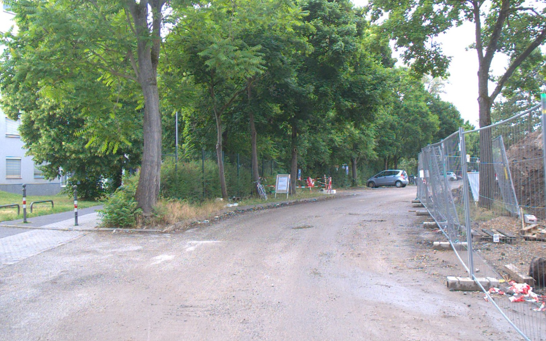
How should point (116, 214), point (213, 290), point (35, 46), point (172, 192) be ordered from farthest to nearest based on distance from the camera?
point (172, 192) → point (35, 46) → point (116, 214) → point (213, 290)

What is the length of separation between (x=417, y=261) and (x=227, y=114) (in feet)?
55.8

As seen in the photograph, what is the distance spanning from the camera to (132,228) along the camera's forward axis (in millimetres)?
13841

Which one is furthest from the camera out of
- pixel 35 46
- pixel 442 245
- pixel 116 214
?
pixel 35 46

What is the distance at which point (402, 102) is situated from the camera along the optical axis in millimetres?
63467

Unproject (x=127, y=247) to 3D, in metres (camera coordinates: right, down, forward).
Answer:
(-2.98, 1.50, 11.28)

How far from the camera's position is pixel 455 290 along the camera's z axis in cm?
707

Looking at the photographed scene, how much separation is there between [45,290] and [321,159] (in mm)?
37524

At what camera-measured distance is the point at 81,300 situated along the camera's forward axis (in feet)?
21.6

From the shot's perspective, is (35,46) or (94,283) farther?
(35,46)

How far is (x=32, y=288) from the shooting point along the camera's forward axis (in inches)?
286

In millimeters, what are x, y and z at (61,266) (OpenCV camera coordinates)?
(-3497, 1504, 9072)

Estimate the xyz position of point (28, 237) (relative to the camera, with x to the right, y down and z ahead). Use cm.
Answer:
(-577, 151, 1298)

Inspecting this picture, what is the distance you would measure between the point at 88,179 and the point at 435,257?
25.4 meters

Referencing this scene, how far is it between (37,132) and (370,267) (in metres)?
25.4

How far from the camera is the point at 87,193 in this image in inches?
1226

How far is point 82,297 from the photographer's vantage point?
22.0ft

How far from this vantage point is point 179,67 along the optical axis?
59.1 ft

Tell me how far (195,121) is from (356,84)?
9.81m

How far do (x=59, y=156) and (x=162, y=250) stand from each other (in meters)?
19.6

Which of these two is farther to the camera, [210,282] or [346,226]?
[346,226]

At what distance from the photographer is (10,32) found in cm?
1484

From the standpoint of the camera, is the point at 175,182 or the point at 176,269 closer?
the point at 176,269
